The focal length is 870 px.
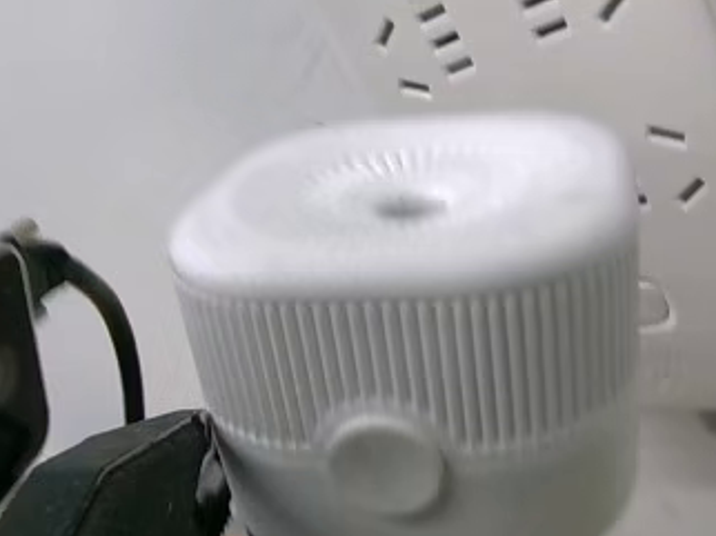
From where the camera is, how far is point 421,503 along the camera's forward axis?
0.096 metres

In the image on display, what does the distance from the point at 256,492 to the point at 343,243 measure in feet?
0.113

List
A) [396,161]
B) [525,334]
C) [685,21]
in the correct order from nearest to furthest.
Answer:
[525,334] → [396,161] → [685,21]

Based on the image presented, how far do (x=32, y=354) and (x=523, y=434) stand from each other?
10.2 centimetres

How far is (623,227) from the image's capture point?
0.093 meters

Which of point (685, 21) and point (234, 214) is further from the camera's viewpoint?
point (685, 21)

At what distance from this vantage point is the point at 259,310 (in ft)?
0.310

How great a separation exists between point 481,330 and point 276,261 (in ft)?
0.075

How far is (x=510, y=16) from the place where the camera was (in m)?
0.190

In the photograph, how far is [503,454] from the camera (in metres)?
0.093

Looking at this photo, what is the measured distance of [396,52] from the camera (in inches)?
8.38

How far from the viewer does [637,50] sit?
7.05 inches

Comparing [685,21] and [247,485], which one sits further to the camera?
[685,21]

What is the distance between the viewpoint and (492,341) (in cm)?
8.9

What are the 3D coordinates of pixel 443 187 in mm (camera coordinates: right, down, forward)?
(10, -9, 102)

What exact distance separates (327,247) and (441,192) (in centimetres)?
1.7

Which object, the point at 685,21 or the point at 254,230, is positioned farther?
the point at 685,21

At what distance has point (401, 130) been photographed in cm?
12.1

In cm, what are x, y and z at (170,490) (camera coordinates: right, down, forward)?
(-1.9, 2.2, 8.7)

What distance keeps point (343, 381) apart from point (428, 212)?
2.1 centimetres

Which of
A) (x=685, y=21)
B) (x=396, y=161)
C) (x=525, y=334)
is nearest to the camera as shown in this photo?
(x=525, y=334)

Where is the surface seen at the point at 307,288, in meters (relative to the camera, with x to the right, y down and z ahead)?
(-0.005, 0.002, 0.091)

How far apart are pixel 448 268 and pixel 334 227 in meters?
0.017
